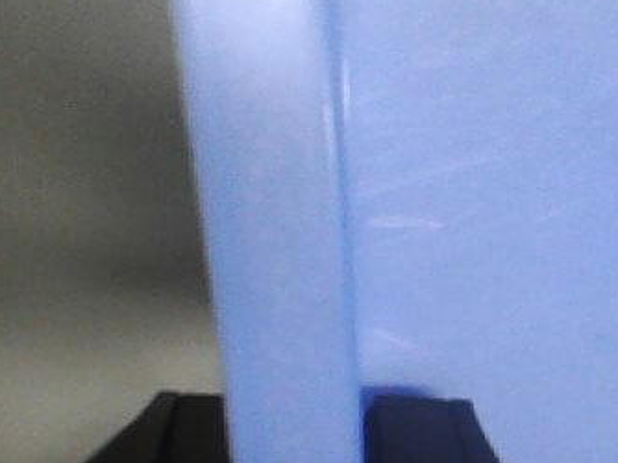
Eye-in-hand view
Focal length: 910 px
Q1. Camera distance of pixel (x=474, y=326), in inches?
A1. around 5.3 in

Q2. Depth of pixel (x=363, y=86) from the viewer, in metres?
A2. around 0.119 m

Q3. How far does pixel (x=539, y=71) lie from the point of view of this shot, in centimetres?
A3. around 12.1 cm

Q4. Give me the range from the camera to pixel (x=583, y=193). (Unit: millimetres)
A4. around 130 mm

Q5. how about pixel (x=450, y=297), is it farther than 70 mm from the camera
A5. yes

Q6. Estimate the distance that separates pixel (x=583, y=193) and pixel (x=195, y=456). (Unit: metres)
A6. around 0.067 m

